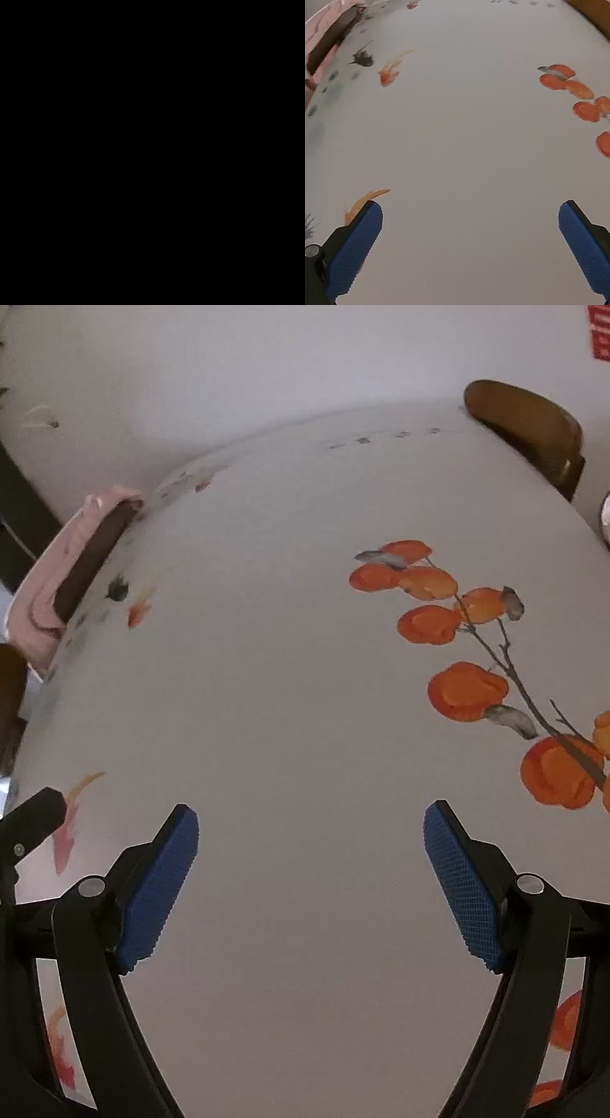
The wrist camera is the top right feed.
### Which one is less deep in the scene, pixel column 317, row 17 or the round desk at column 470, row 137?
round desk at column 470, row 137

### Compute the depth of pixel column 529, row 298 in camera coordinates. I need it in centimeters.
20.5

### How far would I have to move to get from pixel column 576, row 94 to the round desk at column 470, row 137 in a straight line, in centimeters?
22.8

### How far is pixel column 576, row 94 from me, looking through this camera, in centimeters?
36.9

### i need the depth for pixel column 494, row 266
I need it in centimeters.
23.0

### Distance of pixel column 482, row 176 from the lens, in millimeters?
292

